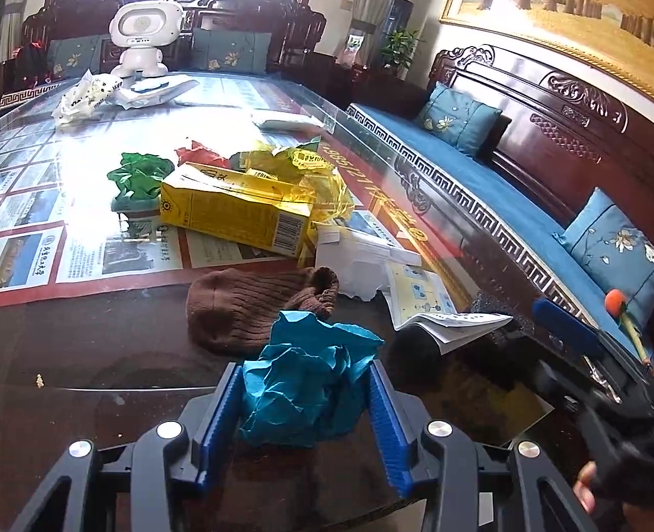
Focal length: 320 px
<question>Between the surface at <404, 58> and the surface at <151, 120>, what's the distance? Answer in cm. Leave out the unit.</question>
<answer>199.8</answer>
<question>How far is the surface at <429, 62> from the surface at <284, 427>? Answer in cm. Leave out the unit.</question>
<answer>237.7</answer>
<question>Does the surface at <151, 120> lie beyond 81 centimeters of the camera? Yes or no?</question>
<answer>No</answer>
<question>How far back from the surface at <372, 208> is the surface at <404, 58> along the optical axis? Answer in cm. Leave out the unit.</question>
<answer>143.0</answer>
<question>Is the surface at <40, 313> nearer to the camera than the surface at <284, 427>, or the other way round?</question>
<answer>surface at <284, 427></answer>
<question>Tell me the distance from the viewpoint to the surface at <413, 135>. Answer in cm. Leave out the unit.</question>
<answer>133.0</answer>
